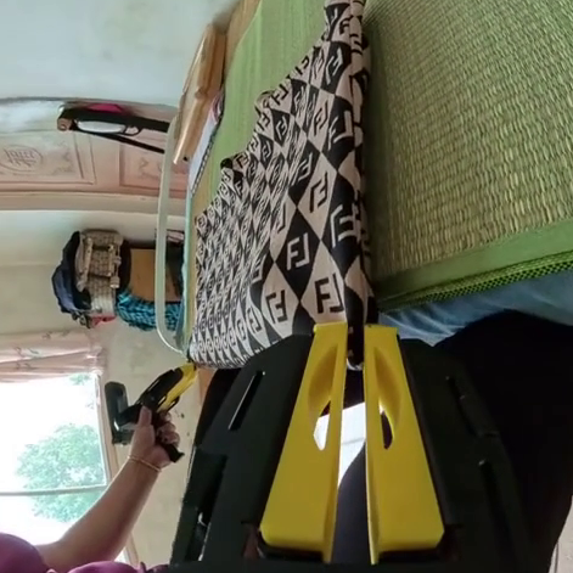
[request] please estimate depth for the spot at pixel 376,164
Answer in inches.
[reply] Maybe 10.9 in.
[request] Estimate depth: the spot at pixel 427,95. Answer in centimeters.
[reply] About 22.8 cm.
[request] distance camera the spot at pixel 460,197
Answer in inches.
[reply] The camera is 7.6 in from the spot at pixel 460,197.
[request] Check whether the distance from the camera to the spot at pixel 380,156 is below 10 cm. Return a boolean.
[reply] False
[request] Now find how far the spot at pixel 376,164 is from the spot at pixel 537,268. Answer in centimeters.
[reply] They're about 17.1 cm apart.
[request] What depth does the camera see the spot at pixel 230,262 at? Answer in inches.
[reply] 21.5 in or so.
